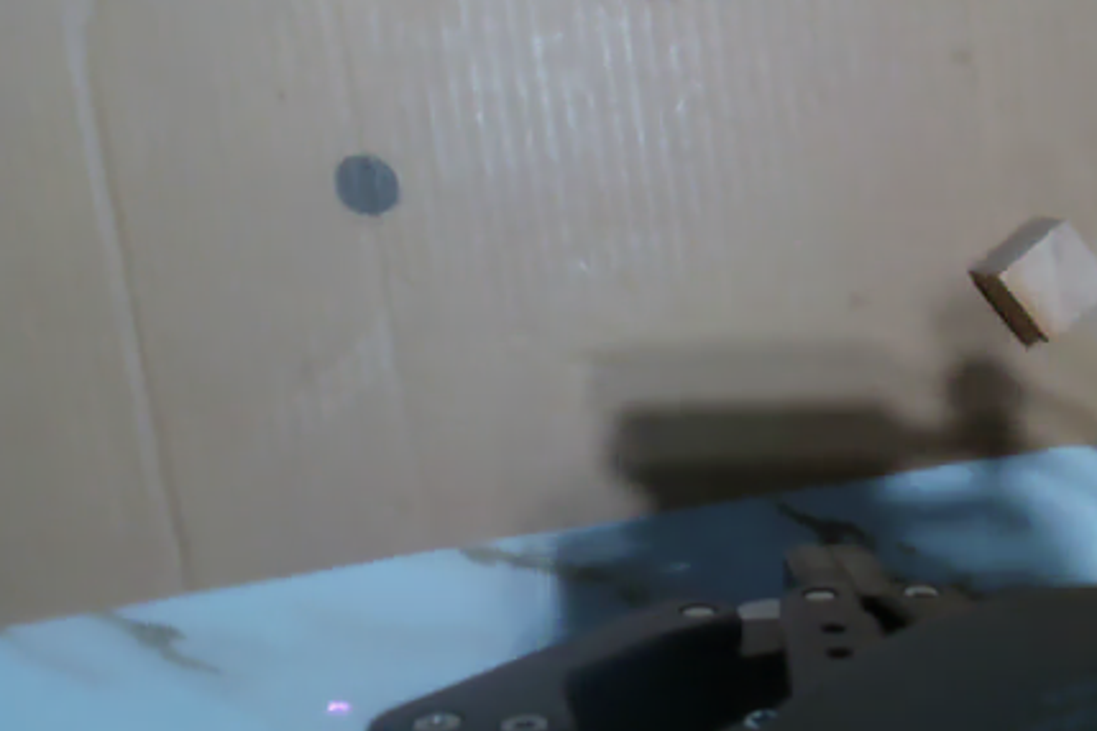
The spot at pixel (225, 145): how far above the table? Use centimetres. 0.0
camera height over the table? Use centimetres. 41.4
